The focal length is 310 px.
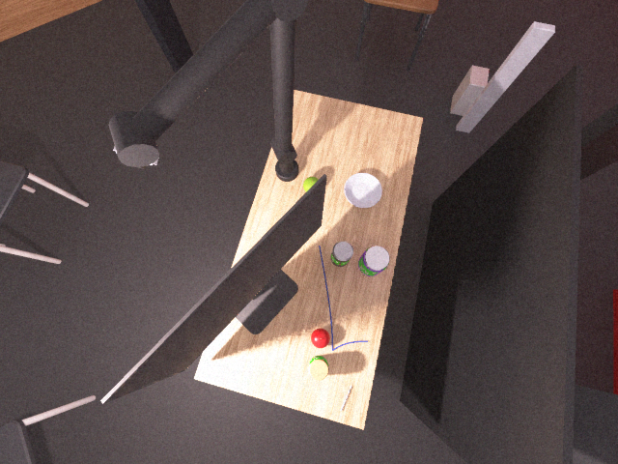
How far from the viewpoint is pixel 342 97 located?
2172 mm

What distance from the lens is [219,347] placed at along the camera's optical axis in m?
1.010

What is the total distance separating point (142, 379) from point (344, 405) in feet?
1.991

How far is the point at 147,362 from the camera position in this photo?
22.83 inches

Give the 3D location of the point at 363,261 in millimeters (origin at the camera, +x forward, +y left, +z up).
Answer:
(974, -173, -93)

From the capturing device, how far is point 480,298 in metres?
1.094

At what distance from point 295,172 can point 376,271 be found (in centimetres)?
46.6

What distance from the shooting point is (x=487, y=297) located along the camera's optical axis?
3.451ft

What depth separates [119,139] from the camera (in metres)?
0.537

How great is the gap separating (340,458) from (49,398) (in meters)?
1.582

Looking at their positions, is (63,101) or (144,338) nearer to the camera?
(144,338)

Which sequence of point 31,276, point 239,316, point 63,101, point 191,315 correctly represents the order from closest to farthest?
point 191,315 → point 239,316 → point 31,276 → point 63,101

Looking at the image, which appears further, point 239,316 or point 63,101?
point 63,101

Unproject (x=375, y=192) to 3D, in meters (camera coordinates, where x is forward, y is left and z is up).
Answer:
(1.147, -0.247, 0.146)

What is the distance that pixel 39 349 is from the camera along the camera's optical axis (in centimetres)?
172.6

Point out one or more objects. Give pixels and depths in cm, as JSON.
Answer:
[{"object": "can", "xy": [341, 253], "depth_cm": 96.9}, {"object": "jar", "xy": [374, 261], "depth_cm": 95.5}, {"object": "monitor", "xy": [234, 297], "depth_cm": 75.6}]

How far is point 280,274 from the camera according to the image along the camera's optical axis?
3.494 ft

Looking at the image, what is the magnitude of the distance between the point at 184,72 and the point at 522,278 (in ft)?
3.269
